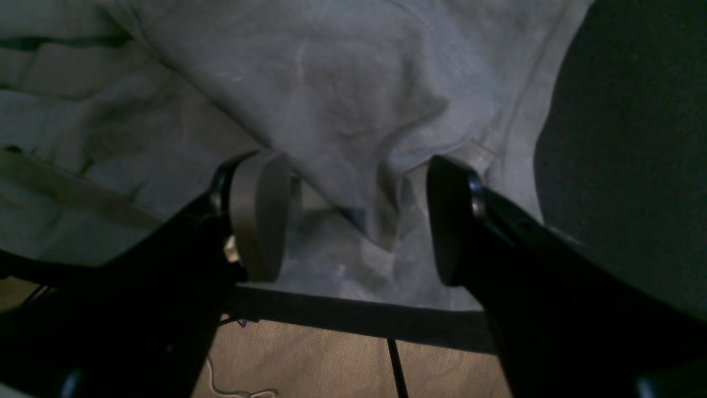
<question>Tell me how far into the scene the T-shirt at pixel x=354, y=110 sits, measured from the camera. (Unit: cm) A rough figure will do.</question>
<answer>15 centimetres</answer>
<question>What's the depth of the spot at x=602, y=190 in this frame (cm)? A rough figure will do.</question>
<answer>18 centimetres</answer>
<question>I'd like the distance from the camera to the spot at x=263, y=350. (Unit: cm) A rough figure will do.</question>
<answer>102 centimetres</answer>
<question>How far away does the spot at x=453, y=21 sit from the point where this was shot (cm)? A rough figure will do.</question>
<answer>15 centimetres</answer>
